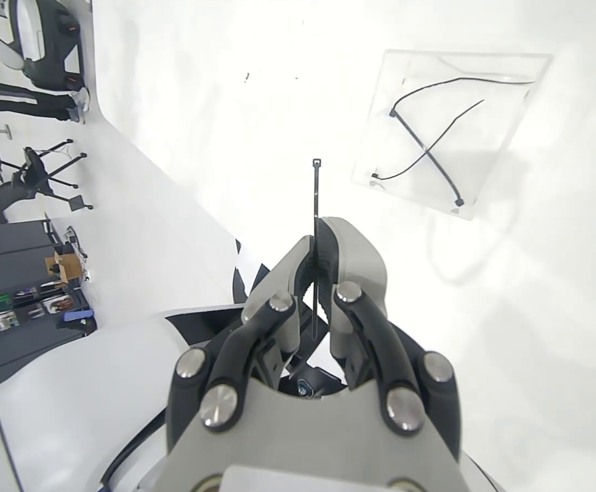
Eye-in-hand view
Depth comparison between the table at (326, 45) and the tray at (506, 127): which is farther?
table
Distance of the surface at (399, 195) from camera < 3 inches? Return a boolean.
False
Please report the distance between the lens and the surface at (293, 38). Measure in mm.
237
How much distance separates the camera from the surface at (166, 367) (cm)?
41.0
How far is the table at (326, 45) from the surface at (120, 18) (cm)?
45.1
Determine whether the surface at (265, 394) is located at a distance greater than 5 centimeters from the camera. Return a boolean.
True
